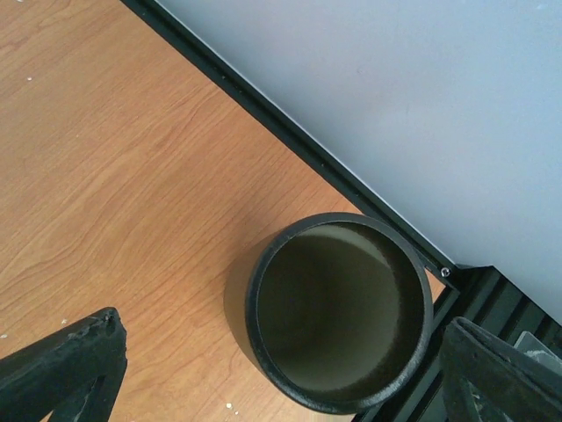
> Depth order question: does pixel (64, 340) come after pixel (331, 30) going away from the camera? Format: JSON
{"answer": false}
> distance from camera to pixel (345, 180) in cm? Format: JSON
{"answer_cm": 40.9}
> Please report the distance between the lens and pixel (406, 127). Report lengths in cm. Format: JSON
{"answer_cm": 30.3}
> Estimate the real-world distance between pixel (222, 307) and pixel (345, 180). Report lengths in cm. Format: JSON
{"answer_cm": 20.2}
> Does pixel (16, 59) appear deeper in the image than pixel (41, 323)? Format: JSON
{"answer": true}
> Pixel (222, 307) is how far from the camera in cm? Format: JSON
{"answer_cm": 32.1}
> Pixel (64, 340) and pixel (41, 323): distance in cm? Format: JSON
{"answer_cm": 29.2}
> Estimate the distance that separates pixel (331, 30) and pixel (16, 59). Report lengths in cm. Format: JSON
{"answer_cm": 32.9}
